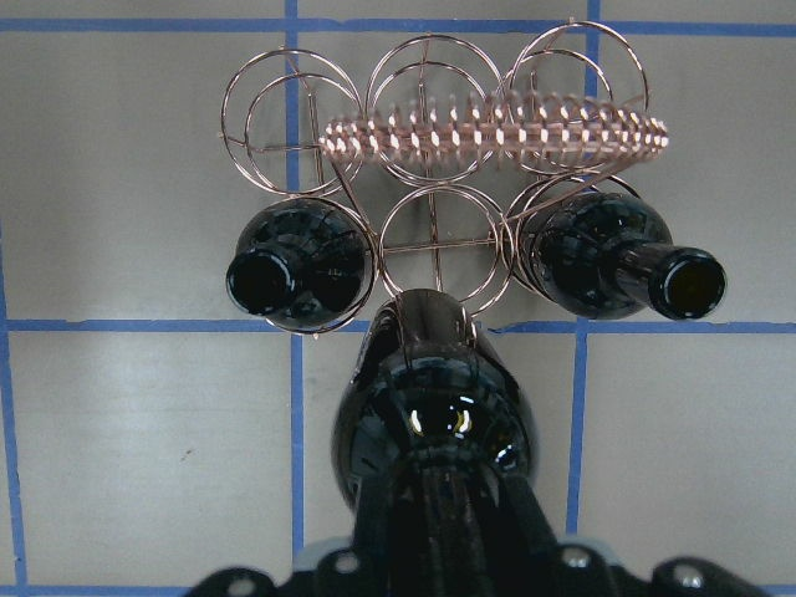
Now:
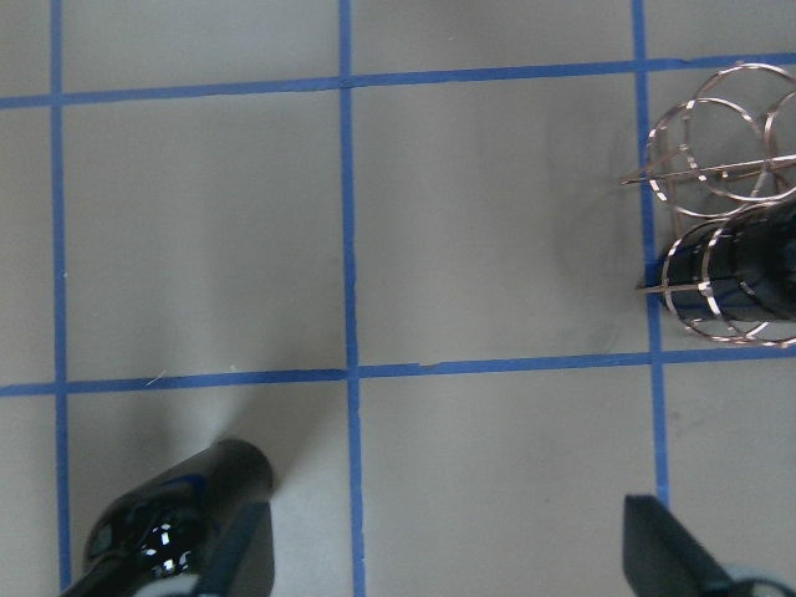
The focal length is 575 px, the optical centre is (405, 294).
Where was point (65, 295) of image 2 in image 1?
out of view
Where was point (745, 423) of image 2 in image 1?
hidden
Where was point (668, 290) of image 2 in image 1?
hidden
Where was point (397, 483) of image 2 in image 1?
[48, 430]
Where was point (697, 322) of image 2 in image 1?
hidden
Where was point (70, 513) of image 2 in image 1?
out of view
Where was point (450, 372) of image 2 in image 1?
[97, 330]
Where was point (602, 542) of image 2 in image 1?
[240, 491]
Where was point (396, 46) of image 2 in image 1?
out of view
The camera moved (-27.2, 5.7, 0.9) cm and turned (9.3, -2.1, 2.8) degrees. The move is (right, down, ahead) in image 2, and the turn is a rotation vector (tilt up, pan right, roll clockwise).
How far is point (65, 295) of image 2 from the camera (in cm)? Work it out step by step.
In image 1: out of view, so can't triangulate
Depth by eye ≈ 47.6 cm
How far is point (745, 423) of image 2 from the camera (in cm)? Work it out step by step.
In image 1: hidden, so can't triangulate
Depth by eye ≈ 45.9 cm
